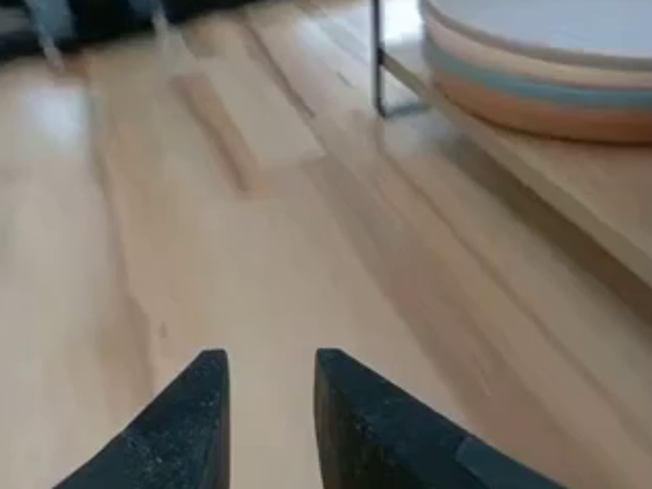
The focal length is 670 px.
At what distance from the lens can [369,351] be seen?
0.935 ft

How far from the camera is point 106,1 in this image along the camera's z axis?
2.012ft

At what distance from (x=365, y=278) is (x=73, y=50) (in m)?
0.434

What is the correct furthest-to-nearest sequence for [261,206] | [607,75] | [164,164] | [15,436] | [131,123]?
[131,123]
[164,164]
[261,206]
[607,75]
[15,436]

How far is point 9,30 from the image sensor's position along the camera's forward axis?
0.614m

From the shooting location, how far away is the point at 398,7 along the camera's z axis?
2.043 ft

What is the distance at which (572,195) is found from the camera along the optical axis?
290 millimetres

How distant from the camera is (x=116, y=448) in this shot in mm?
68

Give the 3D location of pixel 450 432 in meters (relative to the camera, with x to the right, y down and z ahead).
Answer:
(0.014, 0.021, 0.078)

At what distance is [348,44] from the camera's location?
0.562 metres

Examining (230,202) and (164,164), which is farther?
(164,164)

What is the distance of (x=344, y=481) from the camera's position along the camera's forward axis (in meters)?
0.092

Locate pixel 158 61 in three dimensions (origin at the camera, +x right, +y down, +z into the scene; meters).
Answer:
(-0.146, -0.159, 0.571)

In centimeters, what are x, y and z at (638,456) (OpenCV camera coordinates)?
(10.3, 7.2, 24.3)

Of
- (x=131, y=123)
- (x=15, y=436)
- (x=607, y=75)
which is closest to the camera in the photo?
(x=15, y=436)

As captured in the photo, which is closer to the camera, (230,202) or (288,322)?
(288,322)

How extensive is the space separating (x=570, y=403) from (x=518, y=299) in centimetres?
5.8

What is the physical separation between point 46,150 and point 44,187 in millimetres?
55

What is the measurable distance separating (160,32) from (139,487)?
622mm

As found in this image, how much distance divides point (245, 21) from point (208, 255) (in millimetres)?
358

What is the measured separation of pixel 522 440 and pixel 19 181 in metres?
0.340

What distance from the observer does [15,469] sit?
0.241 meters

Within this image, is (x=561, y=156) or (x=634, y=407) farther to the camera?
(x=561, y=156)
